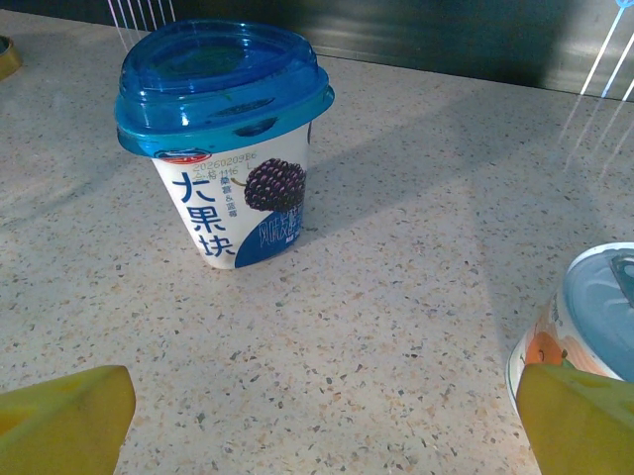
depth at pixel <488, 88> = 397 mm.
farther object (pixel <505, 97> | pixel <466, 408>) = Pixel <505, 97>.
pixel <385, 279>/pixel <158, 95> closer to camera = Pixel <158, 95>.
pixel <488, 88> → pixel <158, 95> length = 357 mm.
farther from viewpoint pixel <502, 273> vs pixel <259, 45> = Pixel <502, 273>.
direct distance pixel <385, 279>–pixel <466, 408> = 78 mm.
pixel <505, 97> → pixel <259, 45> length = 293 mm.
